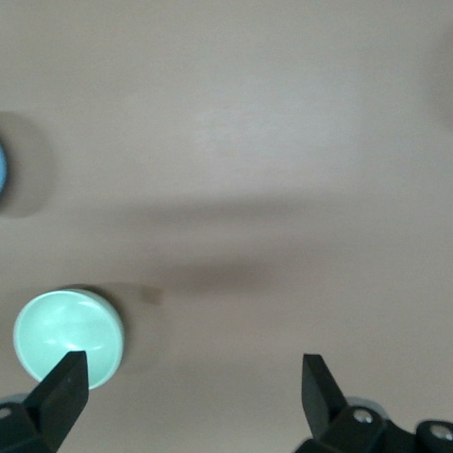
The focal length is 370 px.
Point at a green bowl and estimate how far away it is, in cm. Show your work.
Position in the image: (63, 321)
Edges: (14, 328), (123, 344)
Size in the image = √((123 - 14)² + (344 - 328)²) = 110 px
Physical size ≈ 13.6 cm
Depth = focal length · physical size / size in the image = 370 · 13.6 / 110 = 45.7 cm
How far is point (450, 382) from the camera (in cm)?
48.8
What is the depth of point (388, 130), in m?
0.438
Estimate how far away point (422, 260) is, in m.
0.463
